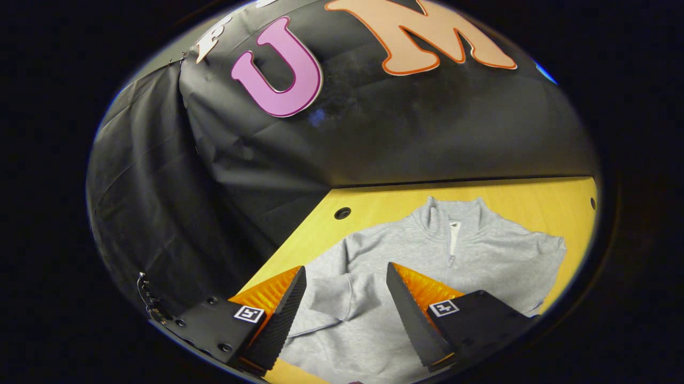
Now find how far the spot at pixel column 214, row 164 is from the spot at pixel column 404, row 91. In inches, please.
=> 26.2 inches
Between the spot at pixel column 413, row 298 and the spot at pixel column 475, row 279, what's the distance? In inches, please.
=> 8.1 inches
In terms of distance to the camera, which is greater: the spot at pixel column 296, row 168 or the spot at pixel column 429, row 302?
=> the spot at pixel column 296, row 168
